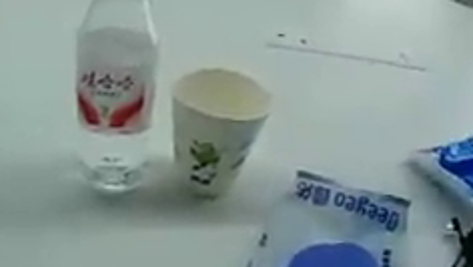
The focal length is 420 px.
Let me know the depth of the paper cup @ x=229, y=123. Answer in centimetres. It's 27.9 centimeters away.
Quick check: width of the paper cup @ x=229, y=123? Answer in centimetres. 5.8 centimeters wide.
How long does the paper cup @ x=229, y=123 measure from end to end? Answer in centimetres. It's 8.9 centimeters long.
